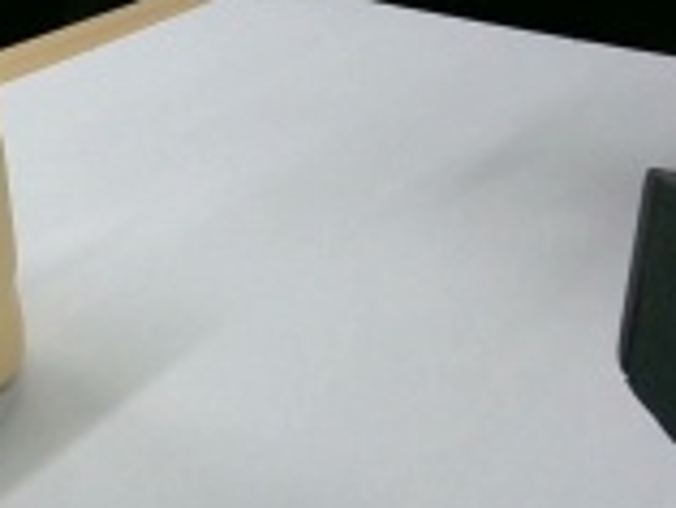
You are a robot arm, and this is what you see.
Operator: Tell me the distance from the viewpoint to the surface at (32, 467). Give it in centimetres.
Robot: ~27.3 cm.
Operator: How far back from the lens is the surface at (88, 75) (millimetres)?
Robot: ~551 mm.
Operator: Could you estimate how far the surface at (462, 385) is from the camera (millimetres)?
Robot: ~326 mm.
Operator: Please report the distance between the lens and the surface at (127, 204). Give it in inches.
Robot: ~16.4 in.
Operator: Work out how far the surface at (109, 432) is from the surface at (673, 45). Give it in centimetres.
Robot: ~106.3 cm.
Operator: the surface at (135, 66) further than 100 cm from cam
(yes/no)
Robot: No.
